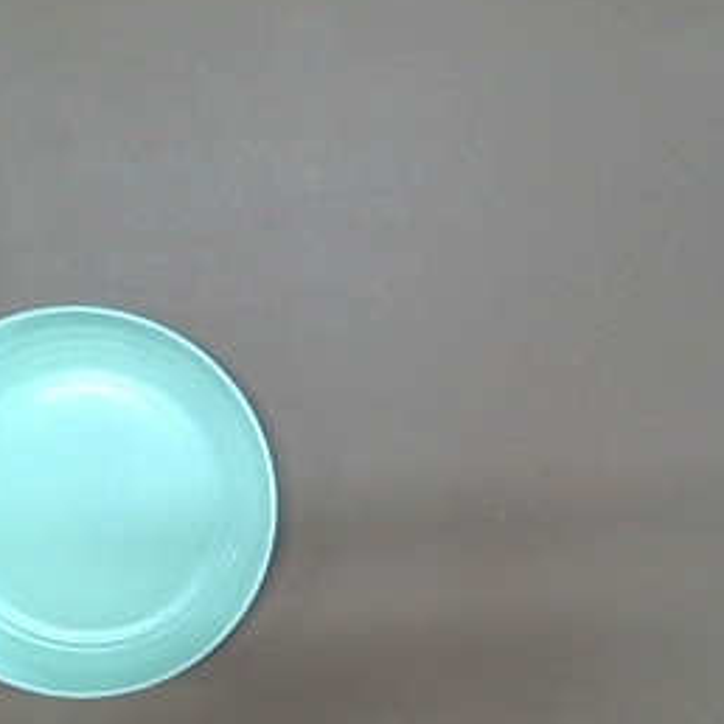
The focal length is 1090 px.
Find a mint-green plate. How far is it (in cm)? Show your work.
Position in the image: (74, 470)
Edges: (78, 307), (78, 694)
Size in pixels = 694 - 307 = 387 px
Actual size ≈ 19.7 cm
Depth = focal length * actual size / size in pixels = 1090 * 19.7 / 387 = 55.5 cm
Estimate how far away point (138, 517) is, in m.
0.562
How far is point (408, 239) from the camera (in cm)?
55.0
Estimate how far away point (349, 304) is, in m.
0.554
